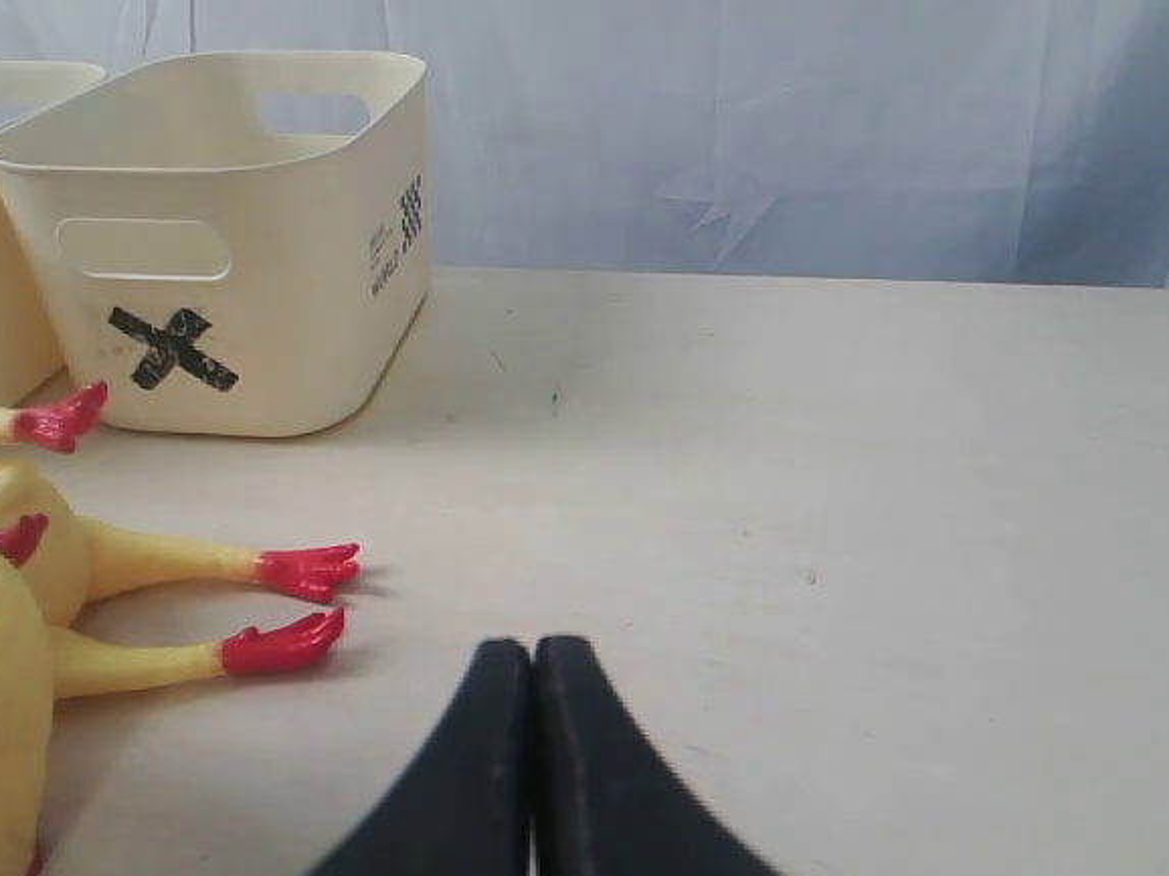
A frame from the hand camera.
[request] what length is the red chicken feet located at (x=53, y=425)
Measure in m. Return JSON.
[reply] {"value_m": 0.030}
